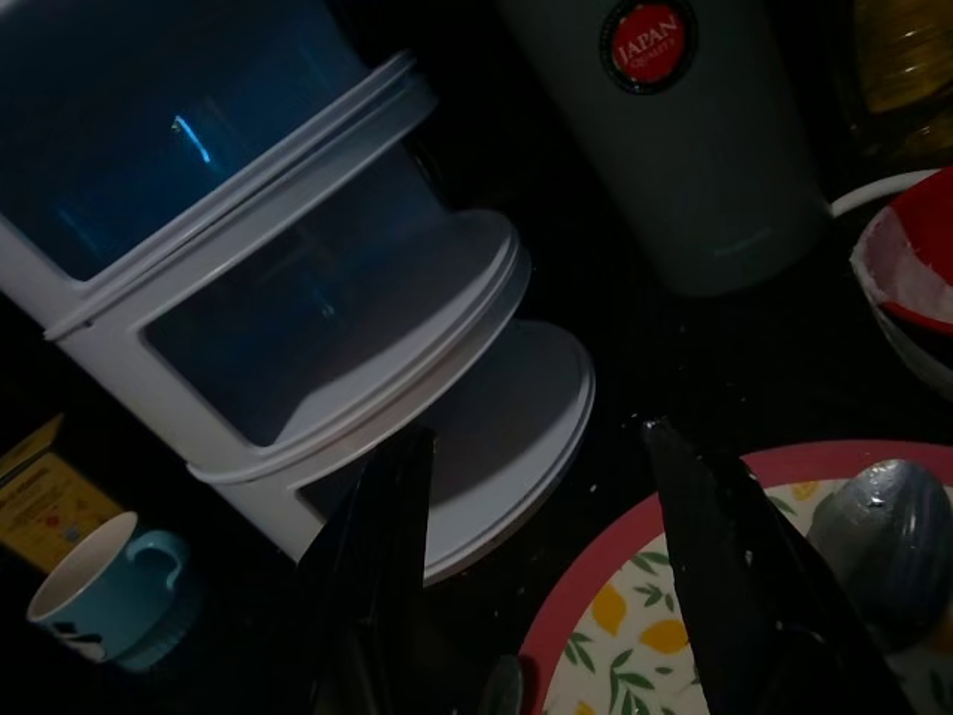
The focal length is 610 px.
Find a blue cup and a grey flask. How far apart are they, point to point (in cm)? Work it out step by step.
Blue cup: at (106, 596), depth ≈ 38.1 cm
Grey flask: at (700, 151), depth ≈ 33.1 cm
Offset in the image plane ≈ 44.9 cm
Depth offset = 38.1 - 33.1 = 5.0 cm
Straight-line distance = sqrt(offset in the image plane^2 + depth offset^2) = sqrt(44.9^2 + 5.0^2) = 45.2 cm
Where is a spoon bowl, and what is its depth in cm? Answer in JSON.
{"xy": [879, 531], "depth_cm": 18.8}
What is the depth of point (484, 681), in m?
0.263
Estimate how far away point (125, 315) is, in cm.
24.2
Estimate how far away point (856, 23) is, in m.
0.368
